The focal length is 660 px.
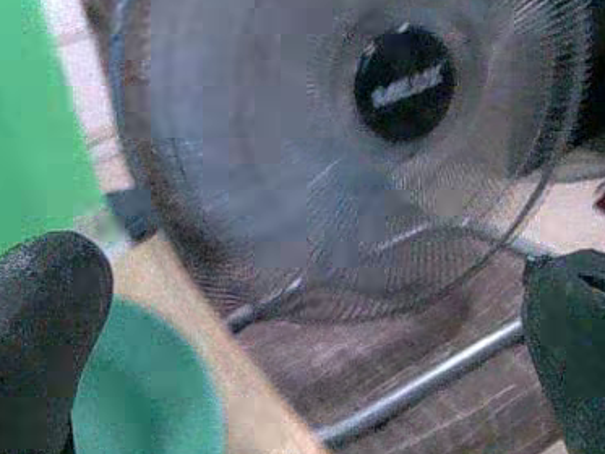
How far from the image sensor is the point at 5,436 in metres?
0.067

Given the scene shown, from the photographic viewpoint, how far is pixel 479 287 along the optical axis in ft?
2.374

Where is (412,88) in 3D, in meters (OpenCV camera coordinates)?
(0.085, -0.108, 0.522)

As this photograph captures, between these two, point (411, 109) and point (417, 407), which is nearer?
point (411, 109)

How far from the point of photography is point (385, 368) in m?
0.661

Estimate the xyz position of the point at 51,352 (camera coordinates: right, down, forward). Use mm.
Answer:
(-30, 15, 78)

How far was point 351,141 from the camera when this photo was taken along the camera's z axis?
1.753 feet

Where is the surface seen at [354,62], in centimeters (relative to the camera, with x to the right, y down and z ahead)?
(3.9, -12.5, 50.6)

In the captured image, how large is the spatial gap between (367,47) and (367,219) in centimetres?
15.8

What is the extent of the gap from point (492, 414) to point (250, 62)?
0.389 m

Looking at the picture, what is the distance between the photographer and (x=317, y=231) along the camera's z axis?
1.954ft

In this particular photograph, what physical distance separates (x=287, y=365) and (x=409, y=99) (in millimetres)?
307

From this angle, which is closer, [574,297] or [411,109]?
[574,297]

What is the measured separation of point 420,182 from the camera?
58.0 cm

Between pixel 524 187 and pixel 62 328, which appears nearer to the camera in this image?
pixel 62 328

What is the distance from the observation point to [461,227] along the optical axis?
0.635 m

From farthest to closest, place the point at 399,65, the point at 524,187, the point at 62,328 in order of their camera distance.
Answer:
the point at 524,187, the point at 399,65, the point at 62,328

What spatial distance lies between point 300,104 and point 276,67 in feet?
0.112

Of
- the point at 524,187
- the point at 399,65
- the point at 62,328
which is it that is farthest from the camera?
the point at 524,187

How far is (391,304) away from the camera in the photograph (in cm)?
68.3

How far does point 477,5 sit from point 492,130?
0.358 ft

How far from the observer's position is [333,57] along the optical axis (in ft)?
1.653

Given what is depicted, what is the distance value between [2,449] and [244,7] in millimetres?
458
